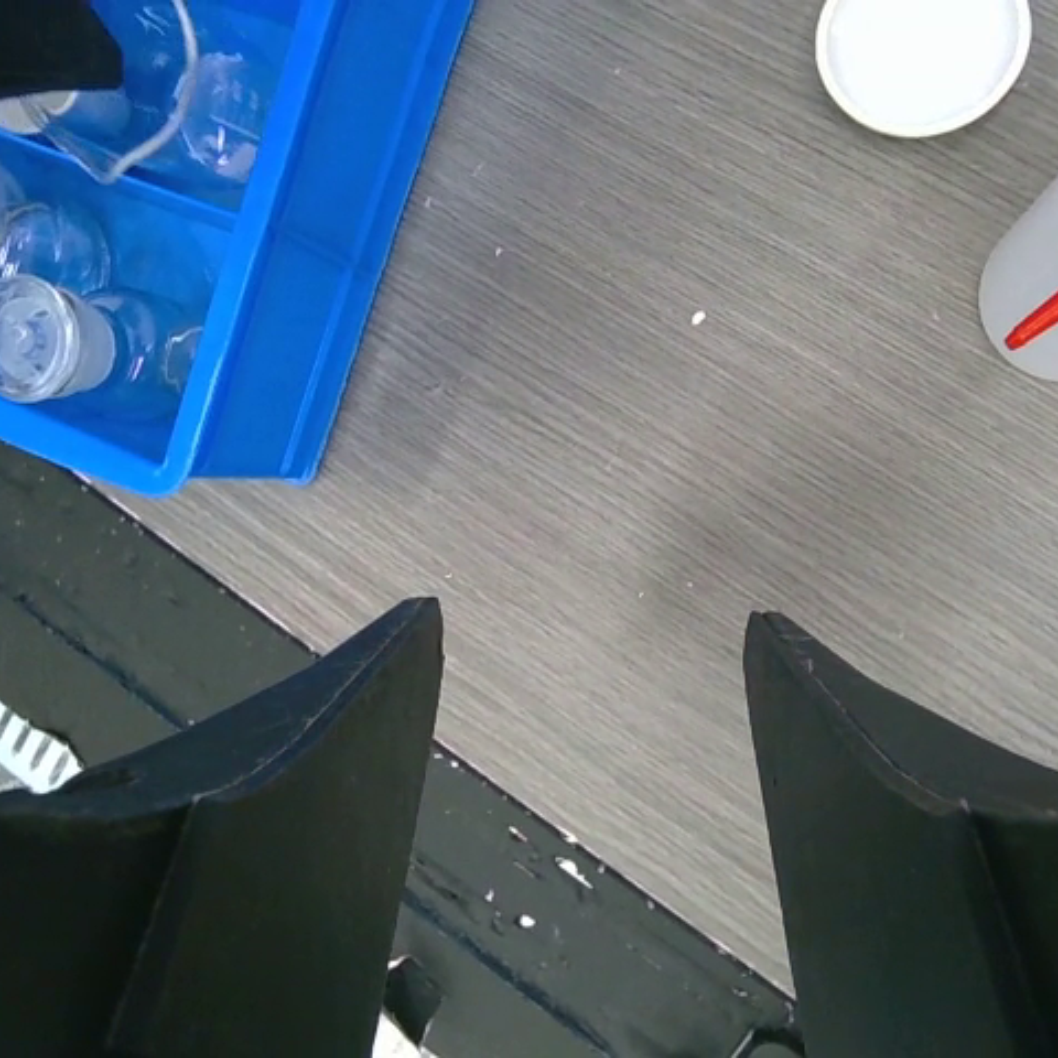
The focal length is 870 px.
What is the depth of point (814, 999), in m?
0.101
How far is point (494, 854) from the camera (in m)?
0.336
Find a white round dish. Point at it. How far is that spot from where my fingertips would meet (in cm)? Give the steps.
Where the fingertips would meet: at (588, 632), depth ~ 14.9 cm
White round dish: at (922, 56), depth ~ 28.2 cm
Ahead = object depth - fingertip depth = 28.2 - 14.9 = 13.3 cm
Right of the fingertips ~ 10.7 cm
Down from the fingertips ~ -17.4 cm
Distance = sqrt(ahead**2 + right**2 + down**2) = sqrt(13.3**2 + 10.7**2 + (-17.4)**2) = 24.4 cm
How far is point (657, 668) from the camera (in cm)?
32.1
